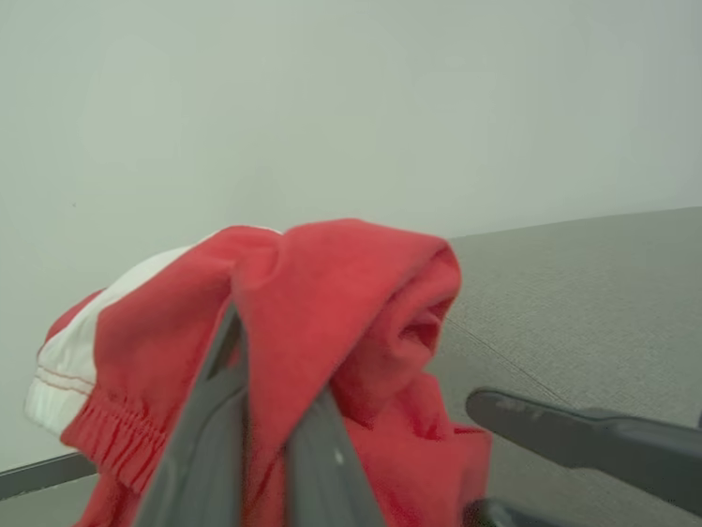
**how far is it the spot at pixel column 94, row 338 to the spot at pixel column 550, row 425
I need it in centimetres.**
about 12.3cm

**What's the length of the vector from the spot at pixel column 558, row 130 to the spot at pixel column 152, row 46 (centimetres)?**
about 71.9cm

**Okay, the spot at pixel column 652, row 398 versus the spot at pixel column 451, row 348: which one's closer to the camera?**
the spot at pixel column 652, row 398

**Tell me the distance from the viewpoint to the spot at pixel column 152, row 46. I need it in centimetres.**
about 46.5cm

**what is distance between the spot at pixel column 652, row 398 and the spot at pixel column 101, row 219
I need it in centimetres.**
about 58.8cm

